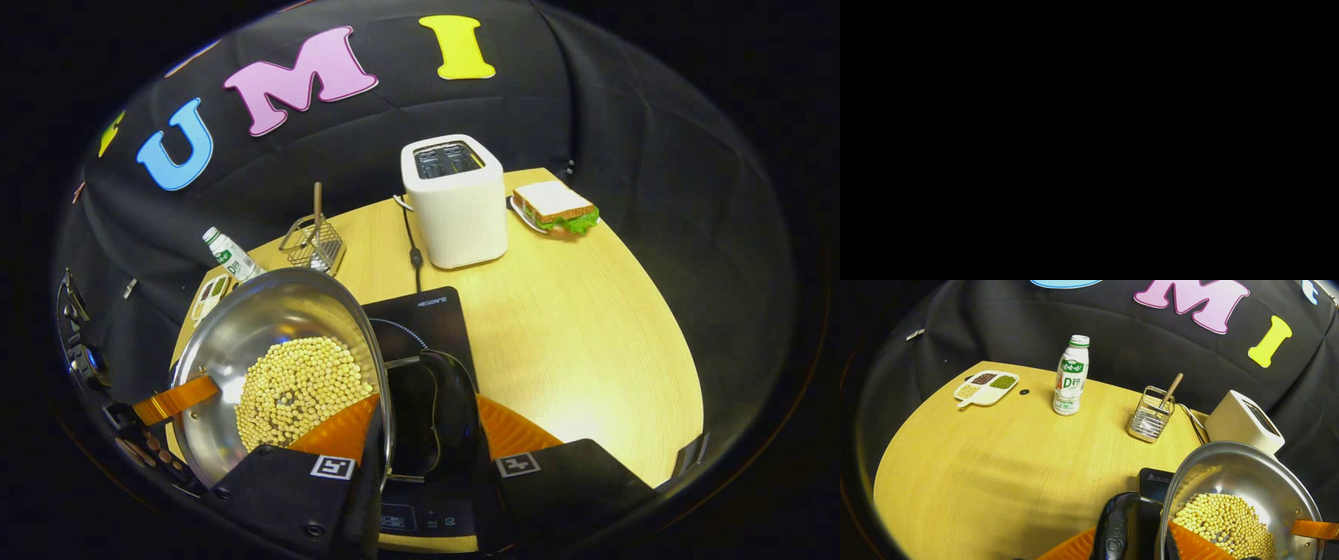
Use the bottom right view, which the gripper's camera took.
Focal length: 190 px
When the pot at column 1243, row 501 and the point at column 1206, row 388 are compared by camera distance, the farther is the point at column 1206, row 388.
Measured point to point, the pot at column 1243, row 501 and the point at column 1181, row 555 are 20.8 centimetres apart.
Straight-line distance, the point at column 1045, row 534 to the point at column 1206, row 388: 73.5 centimetres.
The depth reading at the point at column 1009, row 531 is 20.3 centimetres.
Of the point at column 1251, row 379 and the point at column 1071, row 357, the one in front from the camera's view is the point at column 1071, row 357.
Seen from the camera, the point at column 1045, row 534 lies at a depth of 21.1 centimetres.
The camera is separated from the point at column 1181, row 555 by 6.7 centimetres.
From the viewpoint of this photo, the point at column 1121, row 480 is 31.0 centimetres away.
